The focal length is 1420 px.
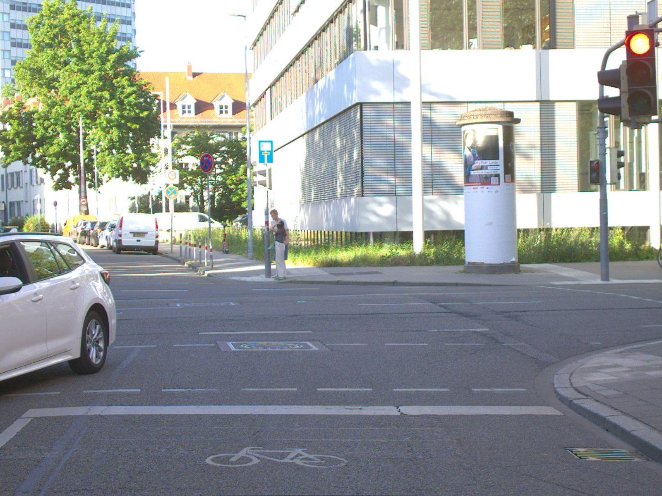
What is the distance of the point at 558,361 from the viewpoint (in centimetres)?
1539

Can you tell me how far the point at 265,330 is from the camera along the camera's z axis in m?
19.0

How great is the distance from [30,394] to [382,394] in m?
3.14

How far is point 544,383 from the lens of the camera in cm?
1353

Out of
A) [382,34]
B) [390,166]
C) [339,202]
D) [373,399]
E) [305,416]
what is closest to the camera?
[305,416]

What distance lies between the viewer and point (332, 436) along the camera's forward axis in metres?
10.2

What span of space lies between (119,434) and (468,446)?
250 cm

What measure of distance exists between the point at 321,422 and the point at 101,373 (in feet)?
12.9

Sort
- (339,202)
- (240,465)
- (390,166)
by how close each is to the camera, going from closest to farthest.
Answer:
(240,465) → (390,166) → (339,202)

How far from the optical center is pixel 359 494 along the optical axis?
26.8 feet

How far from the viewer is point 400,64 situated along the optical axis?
4695cm

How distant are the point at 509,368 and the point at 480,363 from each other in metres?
0.50

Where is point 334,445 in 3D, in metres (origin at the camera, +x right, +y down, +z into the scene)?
(0.02, 1.35, 9.75)

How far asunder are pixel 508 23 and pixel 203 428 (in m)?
38.8

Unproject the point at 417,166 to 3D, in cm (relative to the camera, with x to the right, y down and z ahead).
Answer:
(287, -269, 4725)

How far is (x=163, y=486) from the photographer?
324 inches

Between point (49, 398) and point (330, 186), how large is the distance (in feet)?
155

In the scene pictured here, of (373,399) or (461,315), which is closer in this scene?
(373,399)

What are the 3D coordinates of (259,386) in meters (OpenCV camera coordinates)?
(-0.66, 1.26, 13.04)

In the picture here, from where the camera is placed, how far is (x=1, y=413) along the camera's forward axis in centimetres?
1144

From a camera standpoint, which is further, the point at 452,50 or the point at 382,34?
the point at 382,34

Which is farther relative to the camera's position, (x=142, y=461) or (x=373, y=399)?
(x=373, y=399)

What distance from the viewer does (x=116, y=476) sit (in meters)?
8.57
